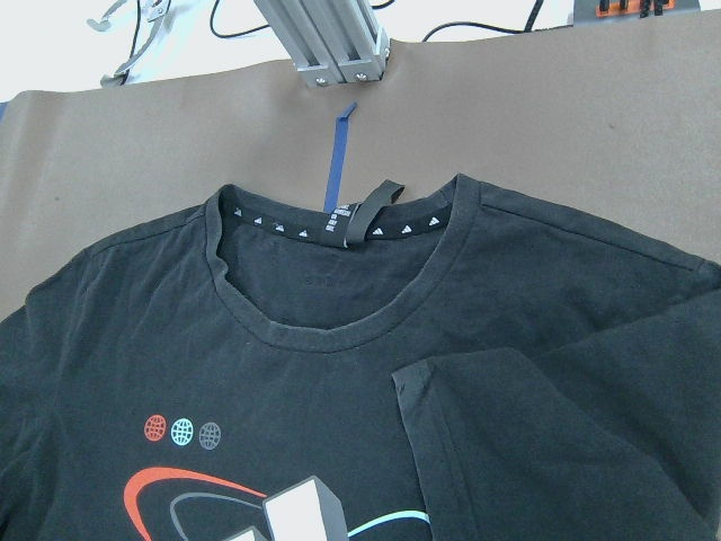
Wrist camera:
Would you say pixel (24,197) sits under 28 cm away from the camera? no
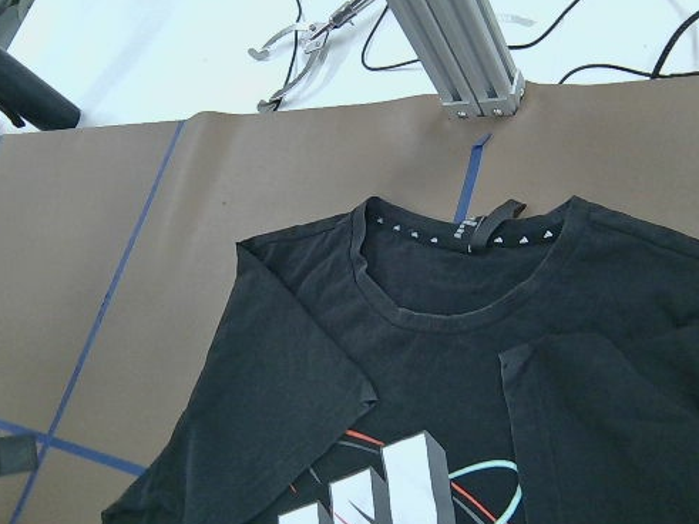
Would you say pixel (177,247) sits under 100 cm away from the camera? yes
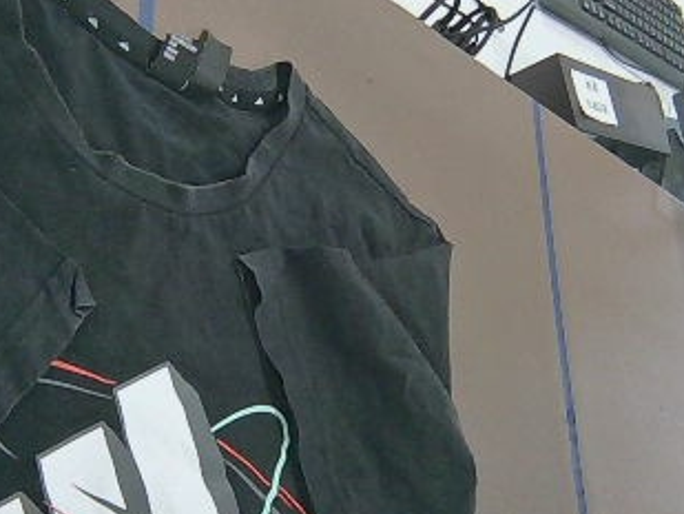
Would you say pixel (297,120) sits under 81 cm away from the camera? yes
